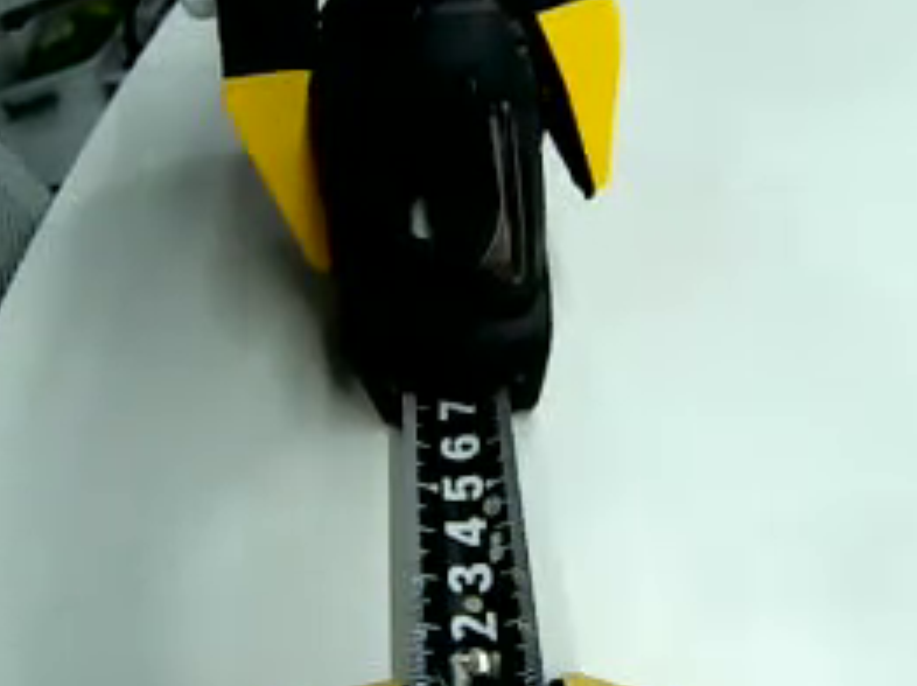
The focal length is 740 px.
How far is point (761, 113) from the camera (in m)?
0.25
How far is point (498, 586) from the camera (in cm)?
13.1
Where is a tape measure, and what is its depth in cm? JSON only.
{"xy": [460, 526], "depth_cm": 14.1}
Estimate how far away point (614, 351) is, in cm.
18.4
